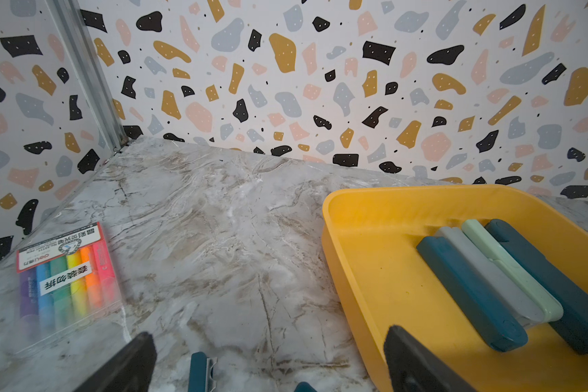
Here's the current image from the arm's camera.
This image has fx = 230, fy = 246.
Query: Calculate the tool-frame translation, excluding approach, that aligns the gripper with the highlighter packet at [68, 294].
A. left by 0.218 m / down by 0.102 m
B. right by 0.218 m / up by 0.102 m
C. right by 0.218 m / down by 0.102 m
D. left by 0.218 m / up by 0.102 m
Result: A
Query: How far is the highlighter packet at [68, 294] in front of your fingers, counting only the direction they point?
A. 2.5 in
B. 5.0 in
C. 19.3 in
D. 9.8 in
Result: B
